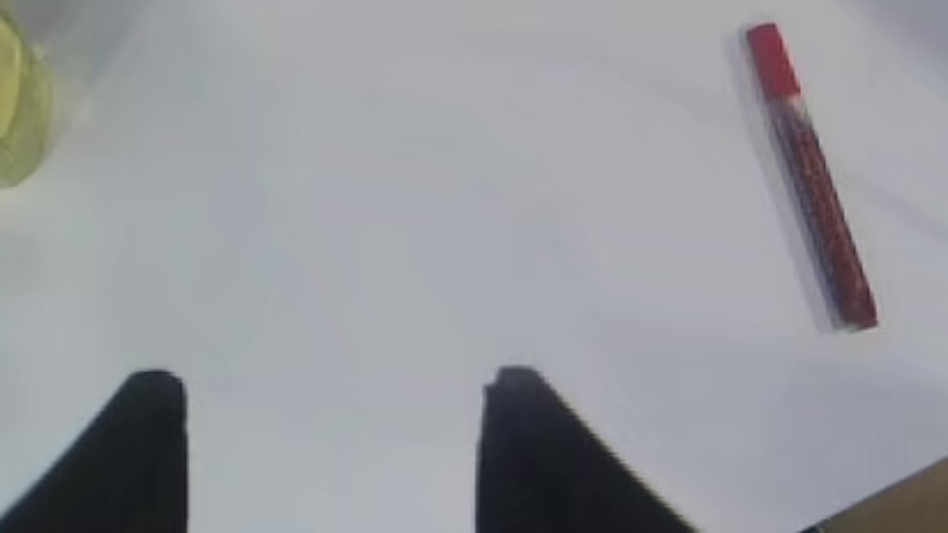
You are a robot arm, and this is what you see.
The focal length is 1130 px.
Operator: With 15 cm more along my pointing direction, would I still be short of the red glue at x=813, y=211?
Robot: Yes
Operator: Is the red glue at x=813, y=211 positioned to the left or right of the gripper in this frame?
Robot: Right
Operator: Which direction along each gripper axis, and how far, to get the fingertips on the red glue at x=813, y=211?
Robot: 20.0 cm right, 11.8 cm down, 32.7 cm forward
